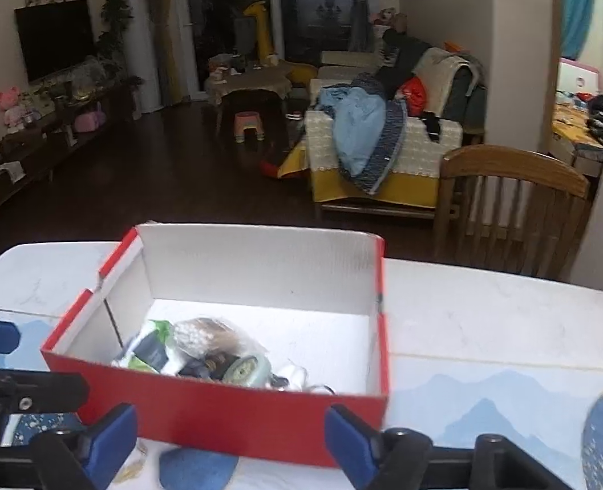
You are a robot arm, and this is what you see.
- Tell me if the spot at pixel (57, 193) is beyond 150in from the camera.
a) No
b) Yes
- a)
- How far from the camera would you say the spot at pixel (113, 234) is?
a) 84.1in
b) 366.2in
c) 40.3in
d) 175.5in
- a)
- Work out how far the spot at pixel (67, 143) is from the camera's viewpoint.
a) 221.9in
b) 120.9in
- b)
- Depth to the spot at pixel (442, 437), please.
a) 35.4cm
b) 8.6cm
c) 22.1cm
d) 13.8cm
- a)
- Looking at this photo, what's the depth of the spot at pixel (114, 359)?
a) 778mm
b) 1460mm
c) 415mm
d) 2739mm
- c)
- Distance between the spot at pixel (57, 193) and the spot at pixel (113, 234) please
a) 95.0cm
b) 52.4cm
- a)
